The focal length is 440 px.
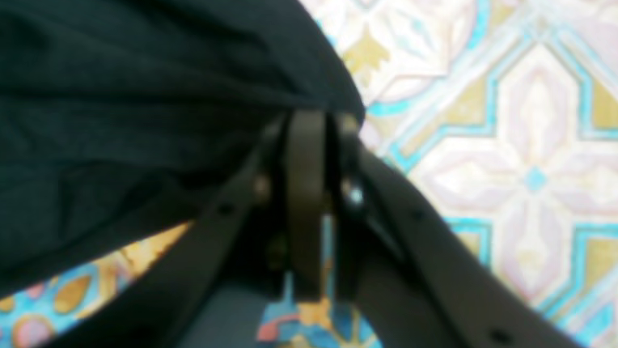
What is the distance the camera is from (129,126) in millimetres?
151

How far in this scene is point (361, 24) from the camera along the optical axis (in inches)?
6.21

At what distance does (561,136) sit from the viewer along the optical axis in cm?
15.2

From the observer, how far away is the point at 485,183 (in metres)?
0.155

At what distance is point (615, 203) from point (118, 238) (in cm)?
17.1

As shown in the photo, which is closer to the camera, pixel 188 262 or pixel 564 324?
pixel 188 262

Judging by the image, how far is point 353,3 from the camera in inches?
6.22

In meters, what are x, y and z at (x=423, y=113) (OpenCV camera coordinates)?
(0.041, -0.021, 0.156)

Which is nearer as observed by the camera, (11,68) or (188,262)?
(188,262)

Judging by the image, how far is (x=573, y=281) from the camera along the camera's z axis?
0.501ft

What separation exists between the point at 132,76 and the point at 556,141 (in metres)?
0.147

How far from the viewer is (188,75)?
0.484ft

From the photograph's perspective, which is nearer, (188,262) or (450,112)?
(188,262)

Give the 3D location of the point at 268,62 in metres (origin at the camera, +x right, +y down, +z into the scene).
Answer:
(-0.013, -0.036, 0.145)

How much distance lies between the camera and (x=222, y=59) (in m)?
0.148

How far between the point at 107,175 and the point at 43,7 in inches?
2.40

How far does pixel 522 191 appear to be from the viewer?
154 millimetres

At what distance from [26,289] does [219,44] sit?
4.30 inches

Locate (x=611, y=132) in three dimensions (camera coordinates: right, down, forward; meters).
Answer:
(0.104, -0.014, 0.150)

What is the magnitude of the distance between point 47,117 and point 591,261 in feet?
0.638

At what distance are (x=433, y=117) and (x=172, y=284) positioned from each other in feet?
0.382
